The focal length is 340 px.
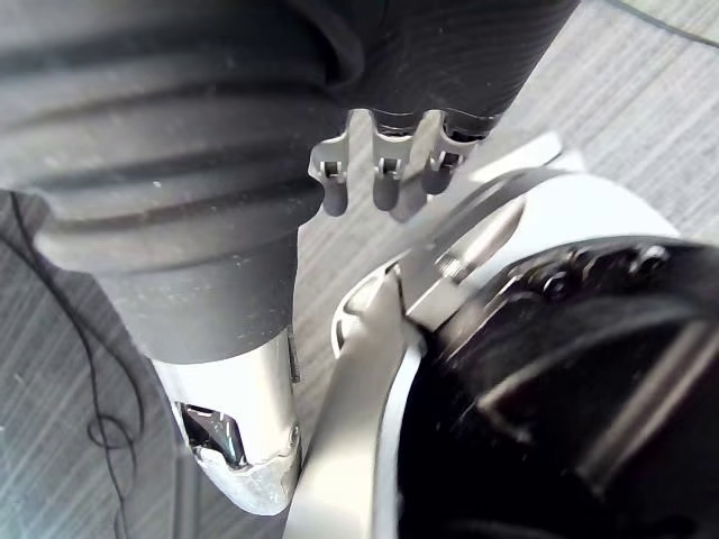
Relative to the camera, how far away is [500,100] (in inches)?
3.35

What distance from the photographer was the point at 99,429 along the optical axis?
781 millimetres

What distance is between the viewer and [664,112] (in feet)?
1.702

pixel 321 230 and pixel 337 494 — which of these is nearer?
pixel 337 494

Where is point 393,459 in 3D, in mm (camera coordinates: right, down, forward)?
(8, 34, 65)

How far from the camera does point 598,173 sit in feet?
1.802

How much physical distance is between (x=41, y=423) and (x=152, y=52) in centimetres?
110.3

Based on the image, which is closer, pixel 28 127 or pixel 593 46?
pixel 28 127

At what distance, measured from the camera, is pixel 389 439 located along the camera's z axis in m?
0.066

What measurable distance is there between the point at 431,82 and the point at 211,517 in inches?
39.93

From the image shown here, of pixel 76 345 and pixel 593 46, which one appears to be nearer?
pixel 593 46

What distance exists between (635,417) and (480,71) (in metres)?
0.076

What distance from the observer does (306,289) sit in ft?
2.141

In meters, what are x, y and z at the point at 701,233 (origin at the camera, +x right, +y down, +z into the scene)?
(0.579, -0.082, 0.554)

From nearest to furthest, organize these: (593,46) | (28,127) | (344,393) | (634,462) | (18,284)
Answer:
(28,127) → (634,462) → (344,393) → (593,46) → (18,284)

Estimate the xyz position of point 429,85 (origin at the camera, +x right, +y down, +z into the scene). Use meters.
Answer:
(0.018, -0.044, 0.076)

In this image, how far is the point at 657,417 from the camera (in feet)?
0.208

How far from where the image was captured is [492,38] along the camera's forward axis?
0.062 m

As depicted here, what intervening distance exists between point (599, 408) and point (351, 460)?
0.168 feet

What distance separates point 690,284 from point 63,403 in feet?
3.457

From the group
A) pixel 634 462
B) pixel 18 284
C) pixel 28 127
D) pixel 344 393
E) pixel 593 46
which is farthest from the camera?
pixel 18 284

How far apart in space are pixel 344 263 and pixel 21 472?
98.7cm

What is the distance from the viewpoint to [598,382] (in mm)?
71
